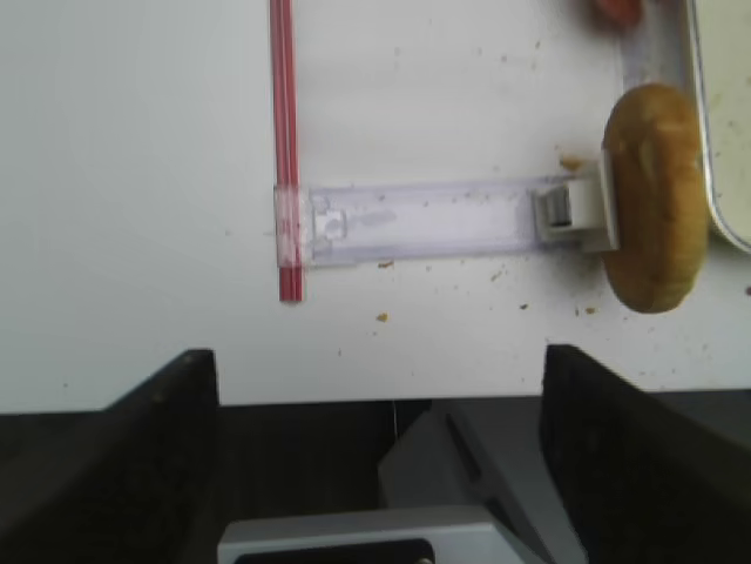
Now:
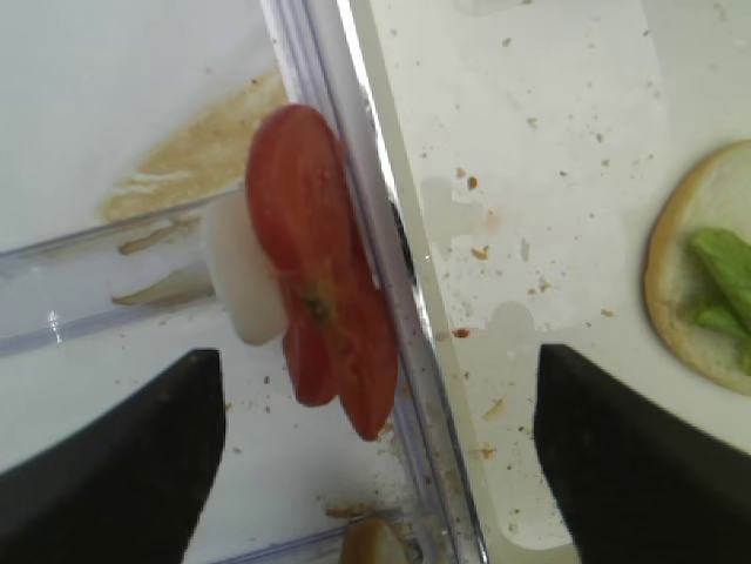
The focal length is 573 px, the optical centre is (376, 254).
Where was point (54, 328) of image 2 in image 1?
out of view
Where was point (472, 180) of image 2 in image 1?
out of view
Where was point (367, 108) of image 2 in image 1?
out of view
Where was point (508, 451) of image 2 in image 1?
[721, 136]
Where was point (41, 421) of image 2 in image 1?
[368, 26]
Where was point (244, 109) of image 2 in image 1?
out of view
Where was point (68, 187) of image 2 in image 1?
out of view
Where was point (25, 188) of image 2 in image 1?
out of view
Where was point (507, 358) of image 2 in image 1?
[731, 57]
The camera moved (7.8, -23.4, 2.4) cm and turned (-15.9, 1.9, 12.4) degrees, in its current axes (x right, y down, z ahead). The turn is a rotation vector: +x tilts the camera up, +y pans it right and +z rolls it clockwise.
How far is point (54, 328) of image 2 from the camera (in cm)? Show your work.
Match in image 1: out of view, so can't triangulate
Estimated depth ≈ 20.2 cm
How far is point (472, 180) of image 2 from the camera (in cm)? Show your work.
Match in image 1: out of view, so can't triangulate
Estimated depth ≈ 19.7 cm
